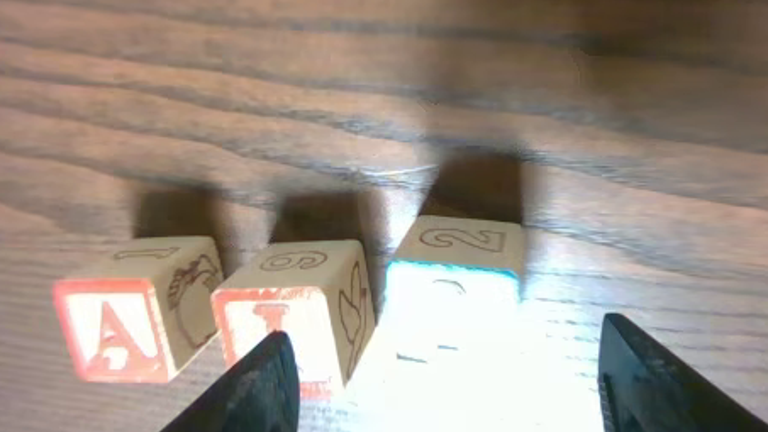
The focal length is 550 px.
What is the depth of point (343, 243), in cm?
15.3
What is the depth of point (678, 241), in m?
0.140
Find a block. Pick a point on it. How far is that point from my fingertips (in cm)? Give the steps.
Where the fingertips would meet: at (432, 372), depth ≈ 9.5 cm
Block: at (131, 302), depth ≈ 13.9 cm
Forward = object depth − fingertip depth = 13.9 − 9.5 = 4.4 cm
Right of the fingertips ≈ -7.6 cm
Down from the fingertips ≈ -0.1 cm
Straight-line distance = √(forward² + right² + down²) = √(4.4² + (-7.6)² + (-0.1)²) = 8.8 cm
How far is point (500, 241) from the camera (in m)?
0.133
